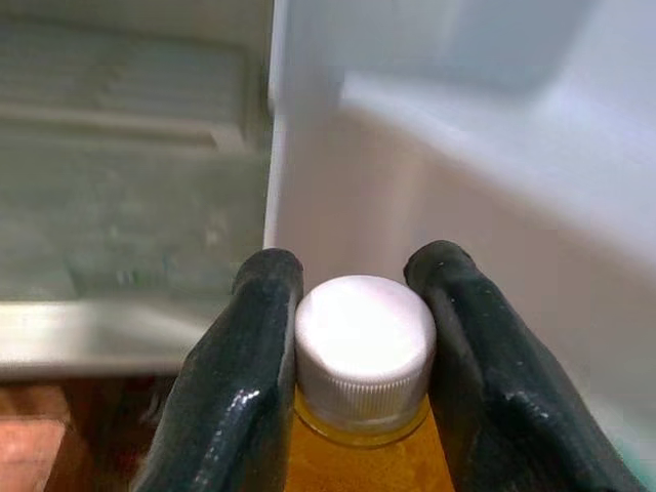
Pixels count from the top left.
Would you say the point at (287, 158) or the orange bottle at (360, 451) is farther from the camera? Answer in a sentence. I think the point at (287, 158).
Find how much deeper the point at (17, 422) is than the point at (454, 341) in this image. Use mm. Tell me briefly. 430mm more distance.
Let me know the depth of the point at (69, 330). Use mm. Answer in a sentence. That's 471mm.
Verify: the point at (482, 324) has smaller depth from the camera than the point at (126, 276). yes
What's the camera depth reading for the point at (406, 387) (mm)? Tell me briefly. 71mm, roughly.
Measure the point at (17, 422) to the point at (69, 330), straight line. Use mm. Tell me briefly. Estimated: 143mm.
